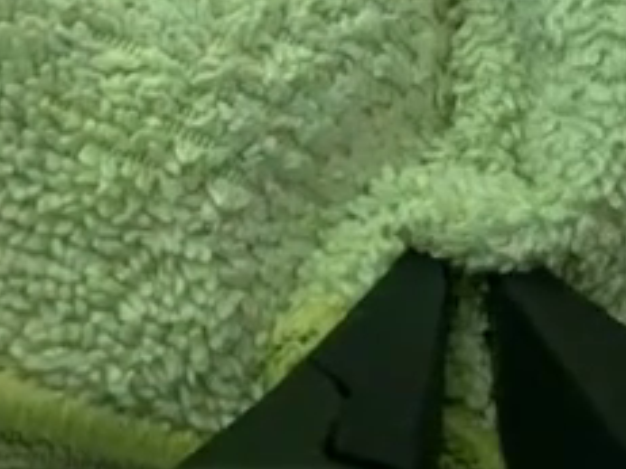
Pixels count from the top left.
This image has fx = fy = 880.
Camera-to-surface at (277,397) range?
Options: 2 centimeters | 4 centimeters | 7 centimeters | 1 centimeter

7 centimeters

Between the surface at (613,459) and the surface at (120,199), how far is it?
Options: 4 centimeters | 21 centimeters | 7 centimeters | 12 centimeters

7 centimeters

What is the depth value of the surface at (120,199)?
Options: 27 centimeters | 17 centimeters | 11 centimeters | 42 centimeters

11 centimeters

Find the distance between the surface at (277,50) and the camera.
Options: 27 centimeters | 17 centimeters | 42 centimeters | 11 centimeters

11 centimeters

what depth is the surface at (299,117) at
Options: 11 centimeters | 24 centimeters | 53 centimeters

11 centimeters

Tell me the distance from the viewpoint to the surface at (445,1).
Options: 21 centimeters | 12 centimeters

12 centimeters

